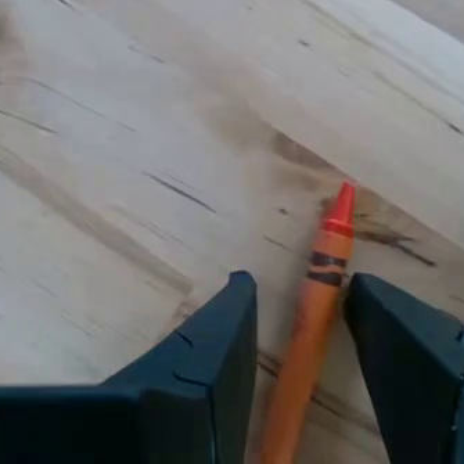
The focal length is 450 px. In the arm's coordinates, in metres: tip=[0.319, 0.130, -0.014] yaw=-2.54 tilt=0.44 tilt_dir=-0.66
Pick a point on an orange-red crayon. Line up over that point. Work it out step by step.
Orange-red crayon: at (333, 248)
Going straight down, the gripper lands at: (312, 290)
Gap right in the image ≈ 0.005 m
Gap up in the image ≈ 0.011 m
Image right, in the arm's axes = (cos(yaw), sin(yaw)) = (cos(-2.54), sin(-2.54)) = (-0.824, -0.566)
Image up, in the arm's axes = (-sin(yaw), cos(yaw)) = (0.566, -0.824)
Move = gap right * image right + gap up * image up = 0.005 * (-0.824, -0.566) + 0.011 * (0.566, -0.824) = (0.002, -0.012) m
Goal = tip + move = (0.319, 0.130) + (0.002, -0.012) = (0.321, 0.118) m
Length of the move = sqrt(0.002^2 + (-0.012)^2) = 0.012 m
Lined up already (within 0.02 m)? 0.012 < 0.02, so yes
